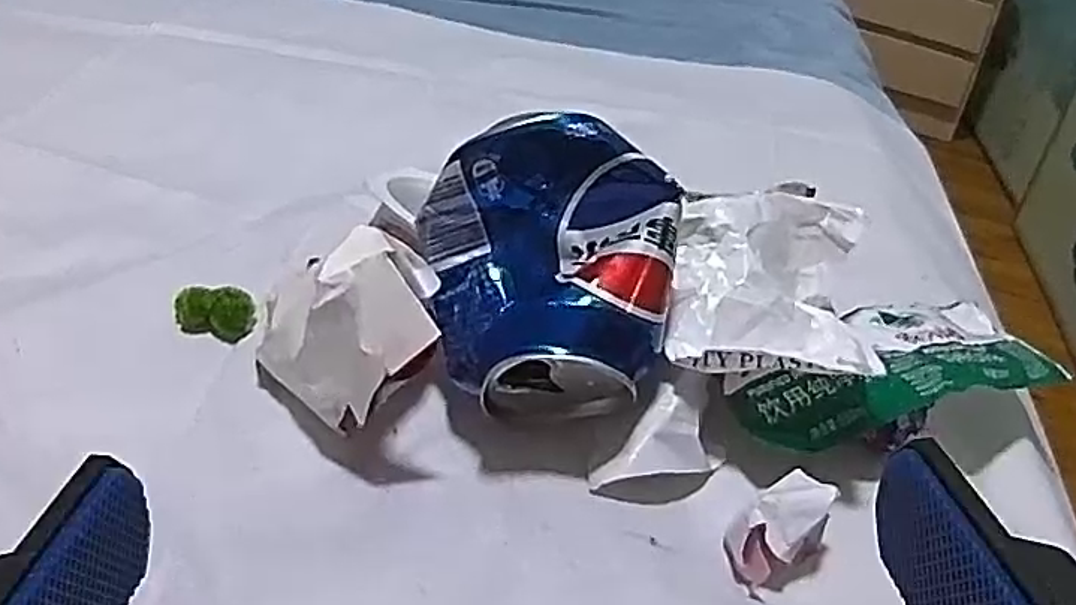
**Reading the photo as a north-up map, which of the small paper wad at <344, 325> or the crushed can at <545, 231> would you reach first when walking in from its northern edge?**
the crushed can

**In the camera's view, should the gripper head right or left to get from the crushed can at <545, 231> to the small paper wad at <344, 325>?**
left

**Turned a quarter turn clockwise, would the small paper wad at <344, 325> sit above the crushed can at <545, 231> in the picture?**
yes

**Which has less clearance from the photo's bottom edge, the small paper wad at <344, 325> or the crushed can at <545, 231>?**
the small paper wad

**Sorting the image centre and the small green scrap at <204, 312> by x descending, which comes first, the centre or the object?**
the centre

